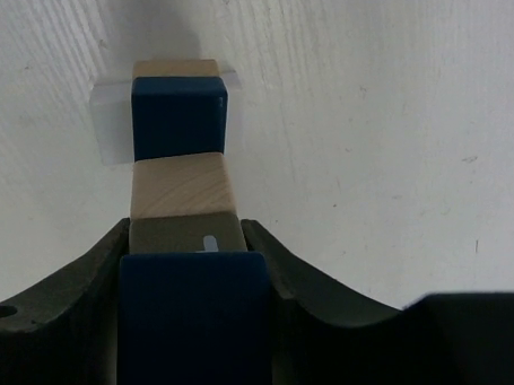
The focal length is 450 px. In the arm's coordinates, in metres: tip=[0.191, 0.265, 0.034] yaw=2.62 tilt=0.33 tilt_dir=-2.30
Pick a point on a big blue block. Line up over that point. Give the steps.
Big blue block: pixel (193, 343)
Spot straight below the gripper: (185, 144)
Offset right in the image ≈ -0.004 m
Offset up in the image ≈ 0.021 m (measured in the arm's xy plane; from this camera angle, the point appears below the landing spot)
Image right, in the arm's axes = (cos(yaw), sin(yaw)) = (cos(2.62), sin(2.62)) = (-0.867, 0.498)
Image up, in the arm's axes = (-sin(yaw), cos(yaw)) = (-0.498, -0.867)
Move = offset right × image right + offset up × image up = -0.004 × (-0.867, 0.498) + 0.021 × (-0.498, -0.867) = (-0.007, -0.020) m
Target = tip + move = (0.191, 0.265) + (-0.007, -0.020) = (0.184, 0.245) m
Distance to move = √((-0.007)² + (-0.020)²) = 0.021 m
Lined up already (within 0.02 m)? 0.021 ≥ 0.02, so no
